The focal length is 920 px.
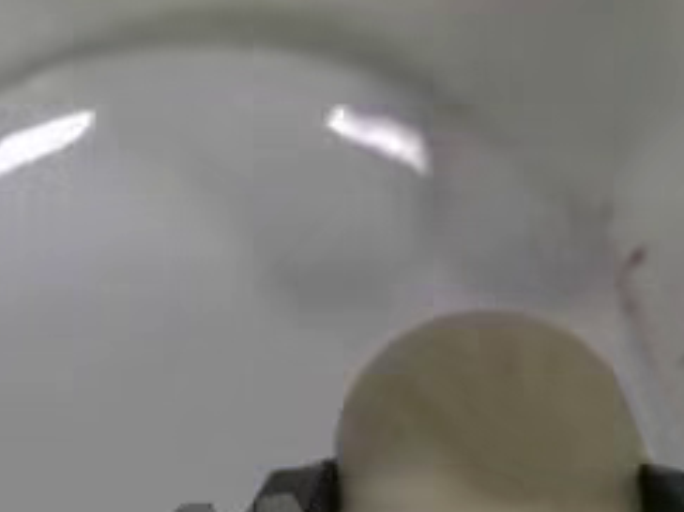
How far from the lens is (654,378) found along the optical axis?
35.8 cm

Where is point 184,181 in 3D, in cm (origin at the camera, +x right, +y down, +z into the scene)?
(-5.6, -2.7, 34.4)

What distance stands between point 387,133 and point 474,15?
2.75 inches

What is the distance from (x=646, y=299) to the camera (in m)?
0.363

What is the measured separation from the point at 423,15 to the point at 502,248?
0.330 feet

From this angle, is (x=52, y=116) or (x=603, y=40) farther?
(x=603, y=40)

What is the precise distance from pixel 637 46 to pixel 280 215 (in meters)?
0.165

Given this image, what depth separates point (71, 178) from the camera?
0.339 meters

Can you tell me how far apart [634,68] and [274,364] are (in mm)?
190

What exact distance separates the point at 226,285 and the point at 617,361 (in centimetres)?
15.1

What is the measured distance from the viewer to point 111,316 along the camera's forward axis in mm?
344

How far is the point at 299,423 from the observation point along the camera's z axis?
1.134ft

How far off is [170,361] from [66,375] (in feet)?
0.120

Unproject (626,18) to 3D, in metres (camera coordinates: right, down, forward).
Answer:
(0.119, -0.099, 0.375)

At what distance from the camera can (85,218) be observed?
34.2 centimetres

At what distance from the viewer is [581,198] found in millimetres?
365

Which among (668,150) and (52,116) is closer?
(52,116)

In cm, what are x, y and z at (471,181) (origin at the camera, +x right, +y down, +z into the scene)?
(4.9, -2.8, 34.2)

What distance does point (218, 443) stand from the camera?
1.128 feet

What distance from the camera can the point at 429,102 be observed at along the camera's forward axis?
340mm
